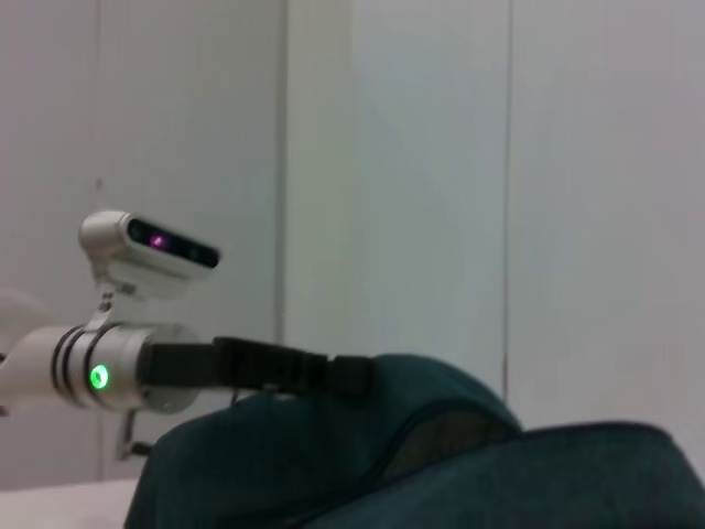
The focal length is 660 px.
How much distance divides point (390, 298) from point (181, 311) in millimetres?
635

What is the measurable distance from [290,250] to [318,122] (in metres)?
0.289

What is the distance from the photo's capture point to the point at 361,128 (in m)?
1.011

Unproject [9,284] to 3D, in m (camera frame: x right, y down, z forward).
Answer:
(-0.697, 0.036, 1.339)

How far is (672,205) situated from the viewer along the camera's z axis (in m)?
0.529

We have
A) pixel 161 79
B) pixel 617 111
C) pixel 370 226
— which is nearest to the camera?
pixel 617 111

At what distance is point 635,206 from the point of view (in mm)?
561

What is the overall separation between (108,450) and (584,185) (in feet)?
3.943

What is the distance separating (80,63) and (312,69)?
46.1 cm

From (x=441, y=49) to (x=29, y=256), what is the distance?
0.957 metres

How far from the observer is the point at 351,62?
1.036m

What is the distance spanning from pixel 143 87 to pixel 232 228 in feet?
1.072

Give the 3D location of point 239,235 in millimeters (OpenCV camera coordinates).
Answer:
(-256, -67, 1417)

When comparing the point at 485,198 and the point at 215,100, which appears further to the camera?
the point at 215,100

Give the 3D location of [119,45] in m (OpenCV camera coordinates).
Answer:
(-0.466, -0.429, 1.305)

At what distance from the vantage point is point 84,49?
1.293 metres

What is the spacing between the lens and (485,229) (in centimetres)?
73.9

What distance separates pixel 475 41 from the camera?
0.744 metres

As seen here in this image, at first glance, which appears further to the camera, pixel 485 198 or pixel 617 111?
pixel 485 198

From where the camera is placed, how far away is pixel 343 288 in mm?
1107

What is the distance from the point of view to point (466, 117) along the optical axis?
30.06 inches

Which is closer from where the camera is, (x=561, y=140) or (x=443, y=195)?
(x=561, y=140)

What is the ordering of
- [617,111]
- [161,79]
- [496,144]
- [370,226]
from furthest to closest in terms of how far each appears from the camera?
[161,79]
[370,226]
[496,144]
[617,111]
